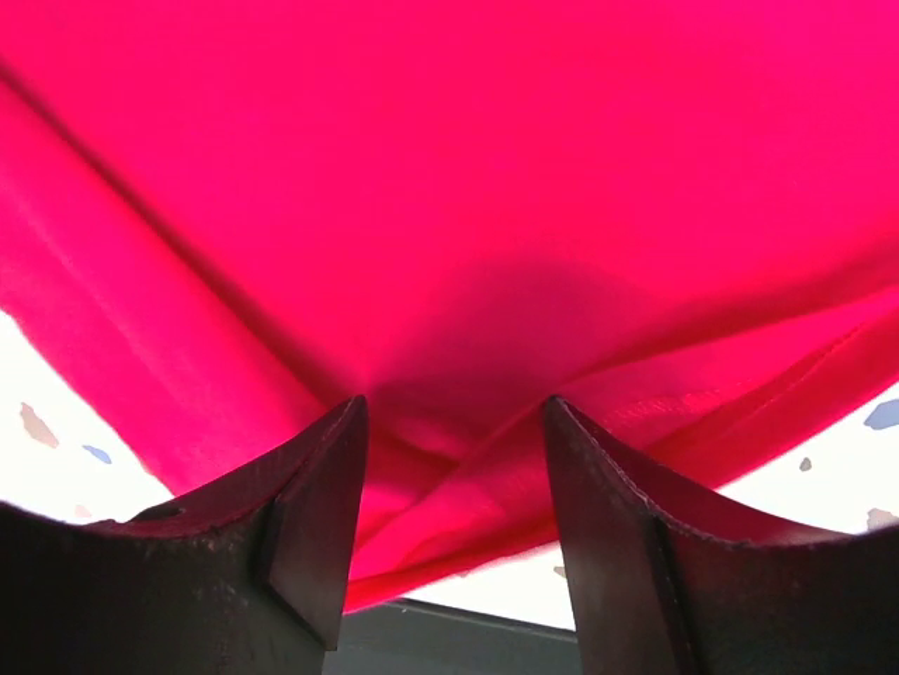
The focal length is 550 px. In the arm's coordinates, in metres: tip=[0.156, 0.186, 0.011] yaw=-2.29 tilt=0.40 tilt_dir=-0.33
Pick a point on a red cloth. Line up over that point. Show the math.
Red cloth: at (457, 211)
Spot straight below the gripper: (457, 405)
Offset right in the picture: about 0.001 m
Offset up in the picture: about 0.054 m
Picture right, in the arm's axes = (cos(yaw), sin(yaw)) = (cos(-2.29), sin(-2.29)) = (-0.659, -0.752)
Picture up, in the arm's axes = (-sin(yaw), cos(yaw)) = (0.752, -0.659)
Move = offset right * picture right + offset up * picture up = 0.001 * (-0.659, -0.752) + 0.054 * (0.752, -0.659) = (0.040, -0.036) m
Goal = tip + move = (0.156, 0.186) + (0.040, -0.036) = (0.196, 0.150) m
Length of the move = sqrt(0.040^2 + (-0.036)^2) = 0.054 m
Lined up before the move (within 0.02 m)? 0.054 >= 0.02, so no
